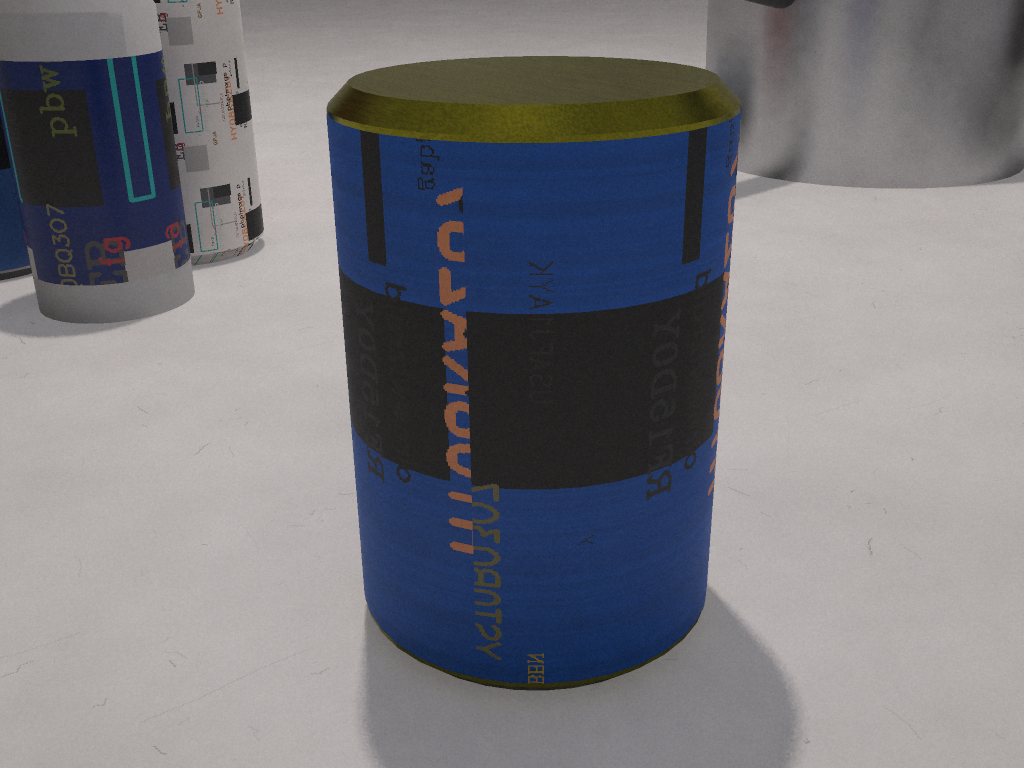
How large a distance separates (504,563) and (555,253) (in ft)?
0.19

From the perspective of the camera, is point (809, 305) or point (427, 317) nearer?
point (427, 317)

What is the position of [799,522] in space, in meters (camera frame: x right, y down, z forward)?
(0.070, 0.034, 0.259)

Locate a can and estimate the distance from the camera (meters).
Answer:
(534, 354), 0.171 meters

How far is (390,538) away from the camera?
19.9cm

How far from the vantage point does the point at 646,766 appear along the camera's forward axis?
185mm

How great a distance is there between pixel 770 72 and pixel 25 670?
0.51 meters

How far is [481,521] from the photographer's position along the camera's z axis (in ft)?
0.61

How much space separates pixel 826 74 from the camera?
22.48 inches

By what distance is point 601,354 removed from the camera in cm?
17.3

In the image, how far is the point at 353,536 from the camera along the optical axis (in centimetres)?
25.6

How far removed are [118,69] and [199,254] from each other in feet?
0.34

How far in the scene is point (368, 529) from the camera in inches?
8.18

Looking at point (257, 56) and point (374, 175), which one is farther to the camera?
point (257, 56)

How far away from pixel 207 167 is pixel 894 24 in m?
0.36

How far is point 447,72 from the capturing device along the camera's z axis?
0.646ft

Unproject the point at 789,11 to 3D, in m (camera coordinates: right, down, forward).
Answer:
(0.150, -0.201, 0.571)

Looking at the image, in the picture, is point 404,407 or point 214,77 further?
point 214,77
